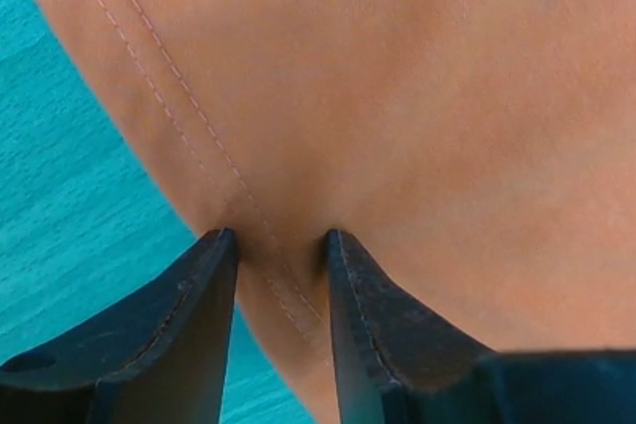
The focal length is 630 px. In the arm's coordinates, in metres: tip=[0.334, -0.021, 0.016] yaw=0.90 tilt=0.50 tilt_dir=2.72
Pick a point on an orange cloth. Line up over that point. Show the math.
Orange cloth: at (475, 26)
Going straight down, the gripper lands at: (281, 236)
Error right in the picture ≈ 0.041 m
Error up in the picture ≈ 0.052 m
Picture right, in the arm's axes = (cos(yaw), sin(yaw)) = (cos(0.90), sin(0.90)) = (0.622, 0.783)
Picture up, in the arm's axes = (-sin(yaw), cos(yaw)) = (-0.783, 0.622)
Move = error right × picture right + error up × picture up = 0.041 × (0.622, 0.783) + 0.052 × (-0.783, 0.622) = (-0.015, 0.064) m
New position = tip + move = (0.334, -0.021) + (-0.015, 0.064) = (0.319, 0.043) m
Length of the move = √((-0.015)² + 0.064²) = 0.066 m
Lined up already (within 0.02 m)? 0.066 ≥ 0.02, so no
